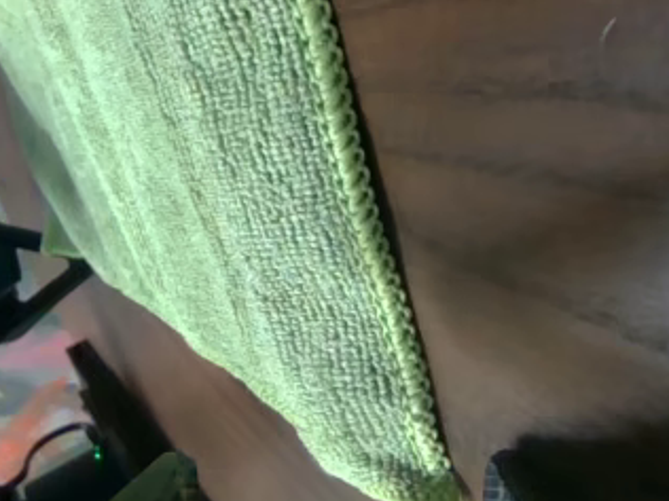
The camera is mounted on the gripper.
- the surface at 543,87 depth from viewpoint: 60mm
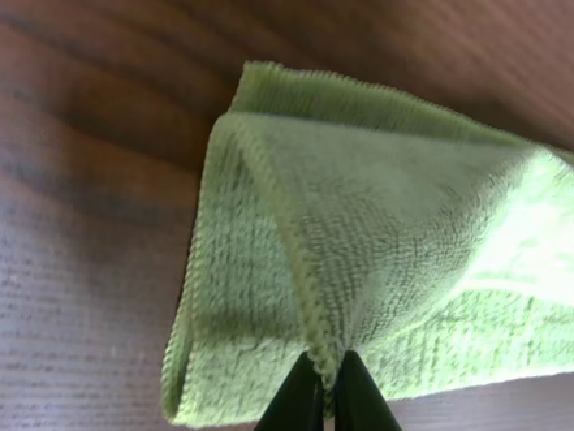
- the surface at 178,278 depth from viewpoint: 135mm
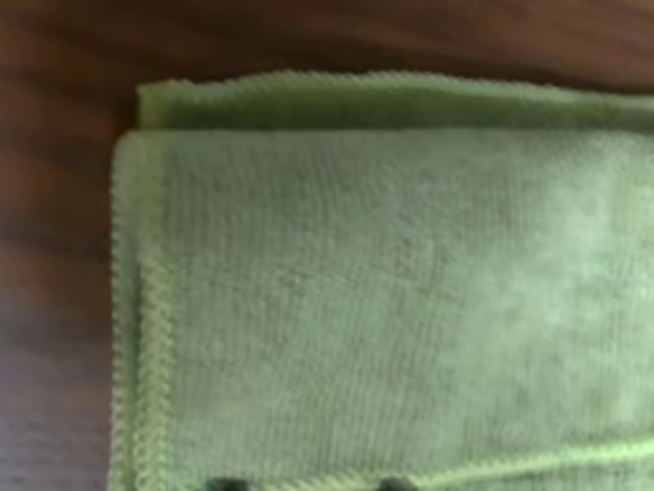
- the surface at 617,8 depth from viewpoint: 192mm
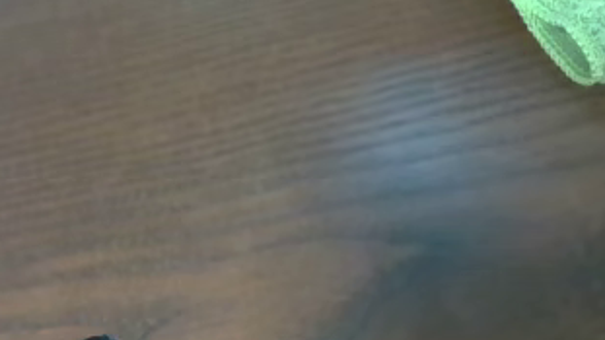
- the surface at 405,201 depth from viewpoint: 195mm
